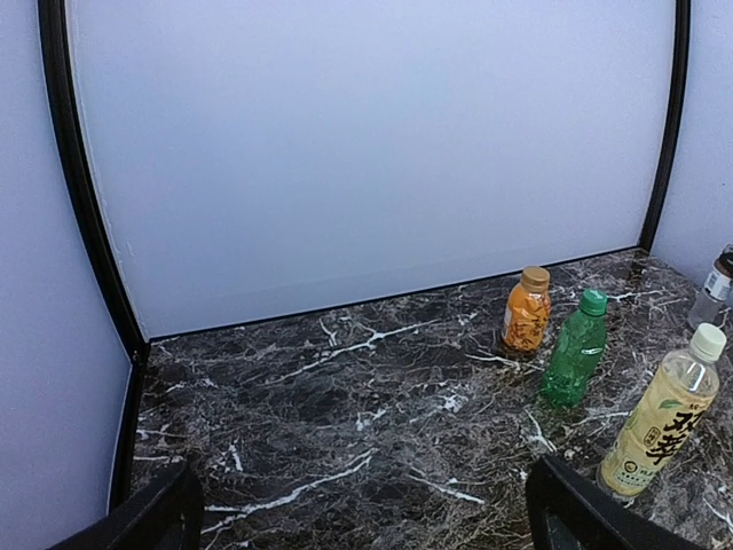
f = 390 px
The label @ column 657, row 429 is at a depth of 25.7 cm.
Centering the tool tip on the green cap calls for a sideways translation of 24.9 cm to the right.
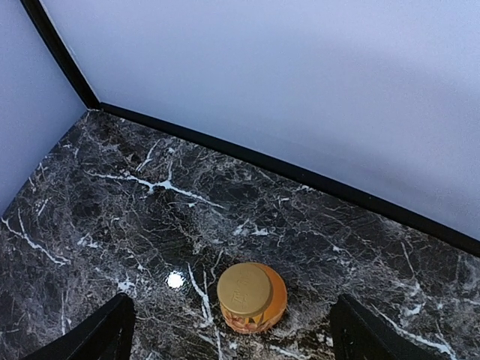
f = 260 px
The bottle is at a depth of 17.0 cm.
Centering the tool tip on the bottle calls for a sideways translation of 1.2 cm to the right.
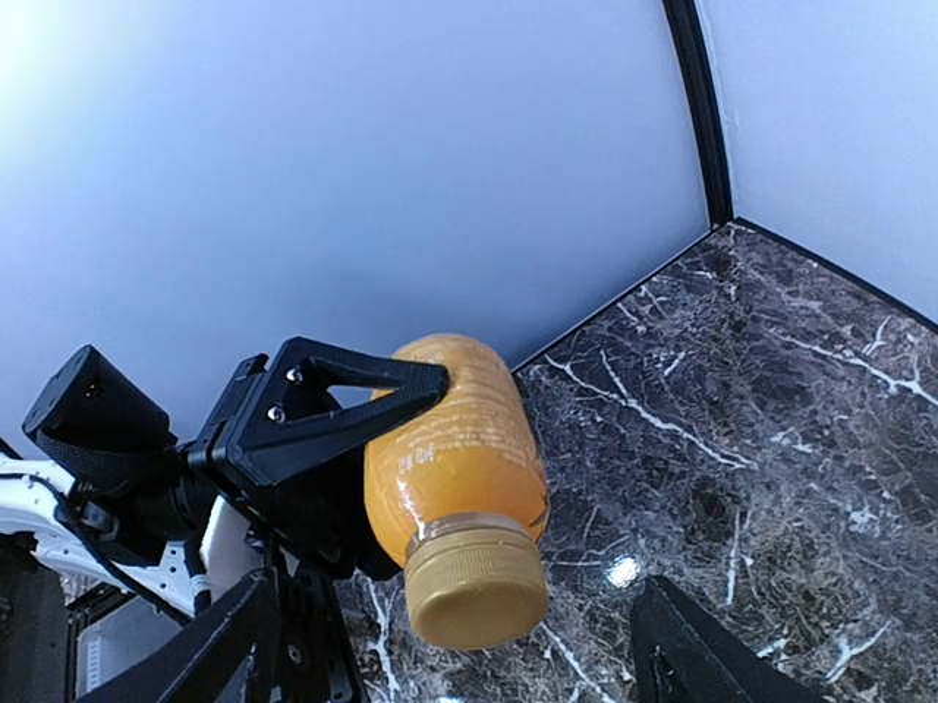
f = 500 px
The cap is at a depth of 11.6 cm.
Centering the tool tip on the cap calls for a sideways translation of 0.4 cm to the right.
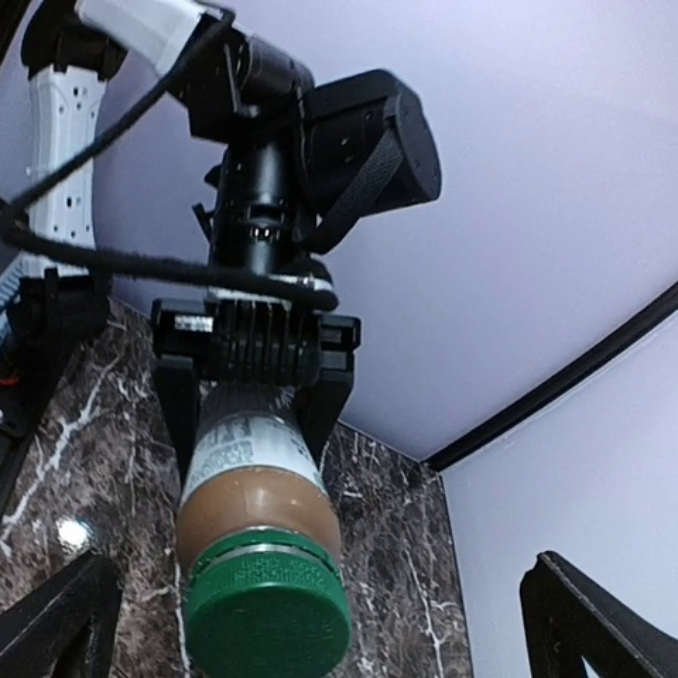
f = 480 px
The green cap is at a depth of 9.5 cm.
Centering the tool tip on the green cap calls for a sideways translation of 1.2 cm to the left.
